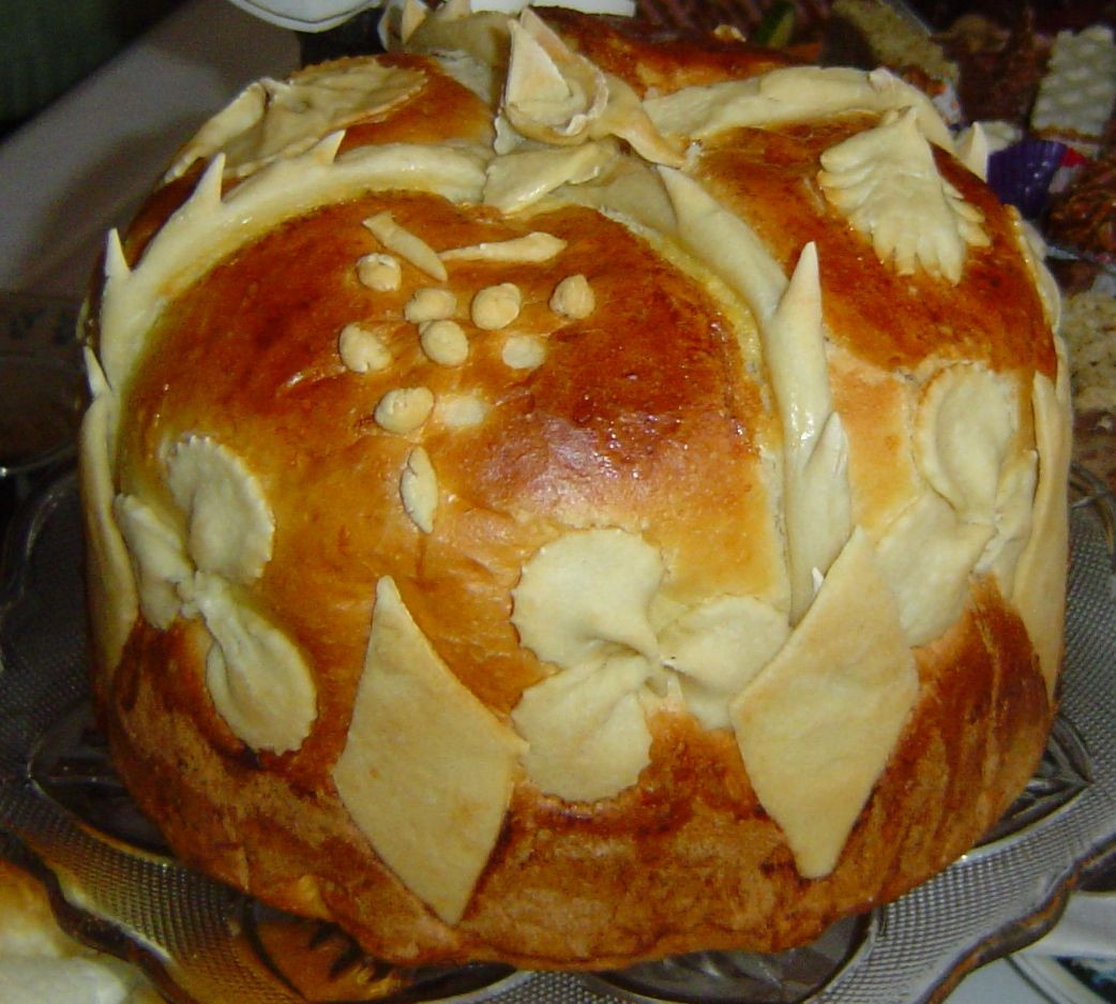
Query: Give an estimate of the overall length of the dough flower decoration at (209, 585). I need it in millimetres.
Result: 80 mm
